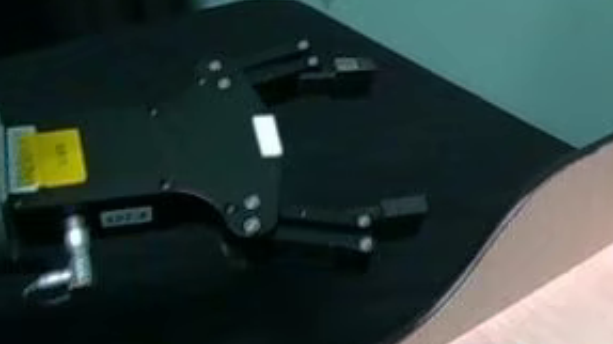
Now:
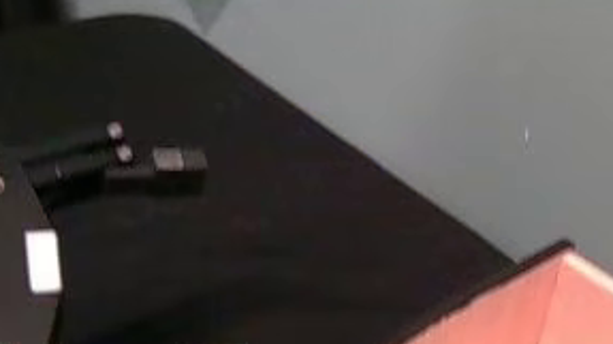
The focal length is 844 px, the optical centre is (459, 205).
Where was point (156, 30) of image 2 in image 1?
[286, 7]
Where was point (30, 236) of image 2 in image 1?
[256, 118]
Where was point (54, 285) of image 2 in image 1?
[277, 152]
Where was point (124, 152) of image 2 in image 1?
[312, 60]
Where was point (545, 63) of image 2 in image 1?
out of view
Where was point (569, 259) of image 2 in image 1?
out of view
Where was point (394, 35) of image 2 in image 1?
out of view
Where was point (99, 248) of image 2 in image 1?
hidden
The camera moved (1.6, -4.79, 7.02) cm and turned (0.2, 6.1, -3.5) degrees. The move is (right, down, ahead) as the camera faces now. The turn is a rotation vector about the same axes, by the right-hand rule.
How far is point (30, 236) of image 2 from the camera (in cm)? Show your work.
Match in image 1: (256, 118)
Lens distortion: small
With the camera's turn undone = (256, 118) rotated by (-0.2, -6.1, 3.5) degrees = (164, 103)
Parallax in x = 164 - 30 = 134 px
Pixels from centre = 164 - 459 = -295 px
Depth = (focal length * move right - pixels from centre * move ahead) / parallax = (844 * 1.6 - (-295) * 7.02) / 134 = (1350.4 - (-2070.9)) / 134 = 3421.3 / 134 = 25.5 cm
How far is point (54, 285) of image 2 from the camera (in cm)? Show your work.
Match in image 1: (277, 152)
Lens distortion: small
With the camera's turn undone = (277, 152) rotated by (-0.2, -6.1, 3.5) degrees = (184, 139)
Parallax in y = 139 - 285 = -146 px
Pixels from centre = 139 - 205 = -66 px
Depth = (focal length * move down - pixels from centre * move ahead) / parallax = (844 * (-4.79) - (-66) * 7.02) / (-146) = (-4042.76 - (-463.32)) / (-146) = -3579.44 / (-146) = 24.5 cm
